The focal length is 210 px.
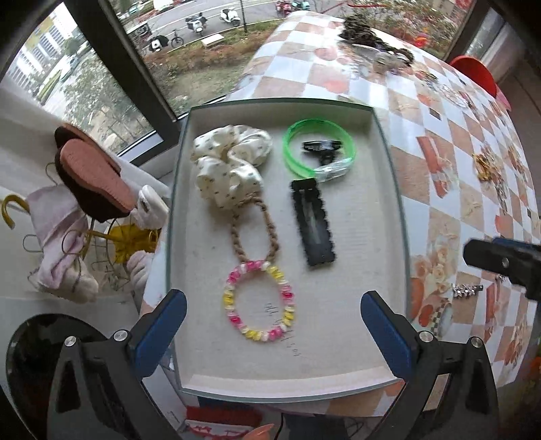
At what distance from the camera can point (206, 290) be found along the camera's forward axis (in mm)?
185

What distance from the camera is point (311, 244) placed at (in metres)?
0.18

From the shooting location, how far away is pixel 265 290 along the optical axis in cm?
18.3

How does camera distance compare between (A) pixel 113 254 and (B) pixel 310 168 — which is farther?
(A) pixel 113 254

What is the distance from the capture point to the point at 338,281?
184 mm

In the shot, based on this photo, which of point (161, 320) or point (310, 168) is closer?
point (161, 320)

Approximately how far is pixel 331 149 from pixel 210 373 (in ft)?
0.84

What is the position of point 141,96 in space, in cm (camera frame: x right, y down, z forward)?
(-39.4, -40.7, 43.8)

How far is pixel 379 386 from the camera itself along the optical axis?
134mm

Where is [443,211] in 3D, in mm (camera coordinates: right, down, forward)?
(215, -25, 197)

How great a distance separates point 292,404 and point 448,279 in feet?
0.75

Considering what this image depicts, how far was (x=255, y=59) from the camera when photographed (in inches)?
10.23

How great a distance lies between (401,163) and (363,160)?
0.188 feet

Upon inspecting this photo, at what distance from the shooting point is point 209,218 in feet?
0.65

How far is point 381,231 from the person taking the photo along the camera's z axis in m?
0.19

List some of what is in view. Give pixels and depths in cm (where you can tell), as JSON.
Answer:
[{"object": "shallow grey tray", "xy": [394, 190], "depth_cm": 17.4}, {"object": "slipper", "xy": [95, 169]}, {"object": "silver clip", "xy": [468, 290]}, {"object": "cream dotted scrunchie", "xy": [230, 166]}, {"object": "green bangle", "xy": [292, 132]}, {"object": "black snap clip", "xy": [313, 225], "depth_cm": 18.8}]

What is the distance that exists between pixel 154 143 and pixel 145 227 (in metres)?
0.34

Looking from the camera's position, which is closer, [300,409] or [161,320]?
[161,320]
